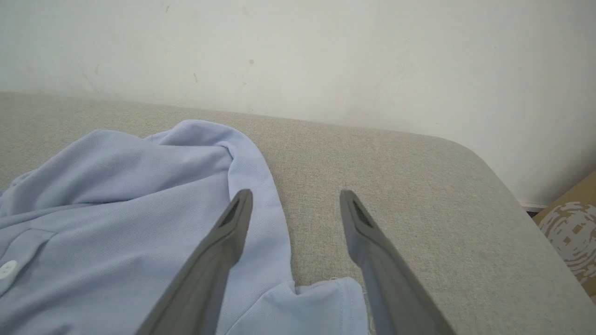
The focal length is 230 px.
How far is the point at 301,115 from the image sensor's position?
53.8 centimetres

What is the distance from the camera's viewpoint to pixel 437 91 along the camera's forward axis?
0.474 m

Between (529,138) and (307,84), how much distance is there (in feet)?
1.815

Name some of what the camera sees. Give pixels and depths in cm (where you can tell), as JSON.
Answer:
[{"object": "cardboard box", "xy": [572, 232]}, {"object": "garment", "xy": [117, 200], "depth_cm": 19.4}]

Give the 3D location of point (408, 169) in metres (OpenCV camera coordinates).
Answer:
(0.155, 0.004, 0.317)

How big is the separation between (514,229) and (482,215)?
41 mm

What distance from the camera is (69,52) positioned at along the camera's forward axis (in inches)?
18.52

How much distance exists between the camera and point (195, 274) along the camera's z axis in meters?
0.066

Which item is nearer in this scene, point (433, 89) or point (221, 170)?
point (221, 170)

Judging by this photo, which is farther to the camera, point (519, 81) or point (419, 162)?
point (519, 81)

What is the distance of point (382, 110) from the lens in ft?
1.691

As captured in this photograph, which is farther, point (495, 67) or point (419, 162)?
point (495, 67)

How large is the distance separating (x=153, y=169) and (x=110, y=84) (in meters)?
0.473

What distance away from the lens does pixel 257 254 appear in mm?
188

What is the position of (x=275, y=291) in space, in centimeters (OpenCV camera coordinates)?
(-1.5, 8.8, 16.2)

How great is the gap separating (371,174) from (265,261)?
0.177 metres

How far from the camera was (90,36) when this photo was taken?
0.445 metres

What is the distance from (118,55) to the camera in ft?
1.539
